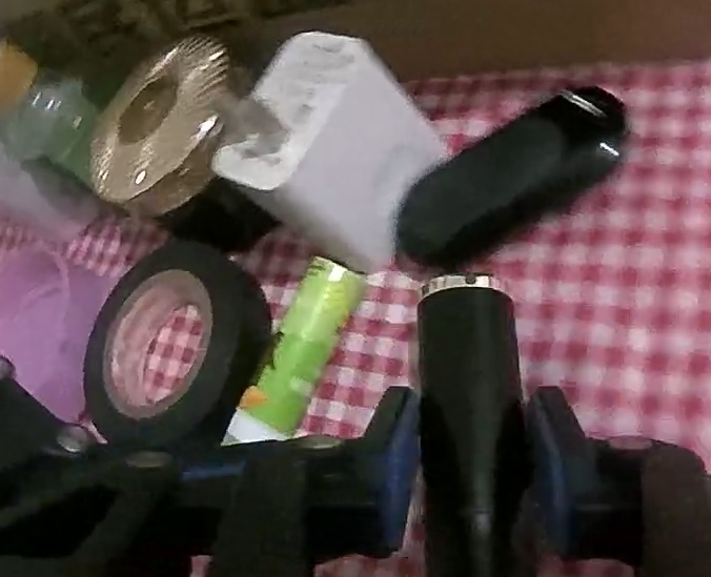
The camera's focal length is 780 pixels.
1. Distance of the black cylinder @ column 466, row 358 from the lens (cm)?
Roughly 14.3 centimetres from the viewpoint.
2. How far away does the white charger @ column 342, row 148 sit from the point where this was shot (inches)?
About 7.4 inches from the camera.
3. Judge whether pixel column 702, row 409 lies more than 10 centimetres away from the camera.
Yes
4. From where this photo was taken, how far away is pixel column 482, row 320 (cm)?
It's roughly 14.7 centimetres from the lens.
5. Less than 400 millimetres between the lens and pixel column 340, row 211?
Yes
